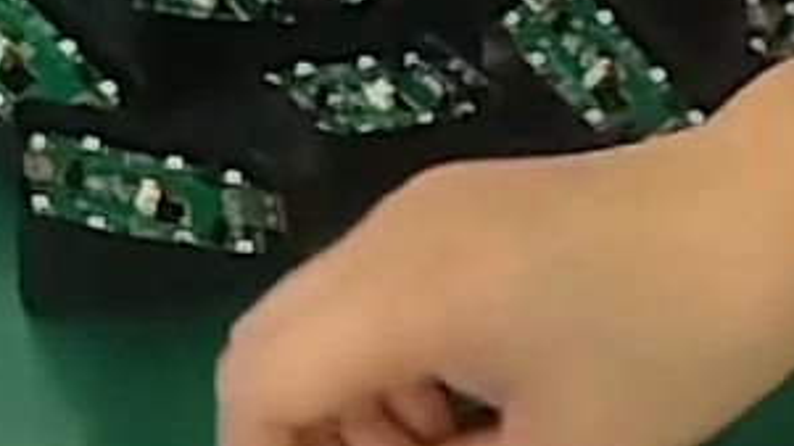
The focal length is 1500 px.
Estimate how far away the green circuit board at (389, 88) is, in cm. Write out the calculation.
Endpoints: (291, 104), (485, 76)
Real size ≈ 5.2 cm
Size in the image = √((485 − 291)² + (104 − 76)²) = 196 px
Depth = focal length × real size / size in the image = 1500 × 5.2 / 196 = 39.8 cm
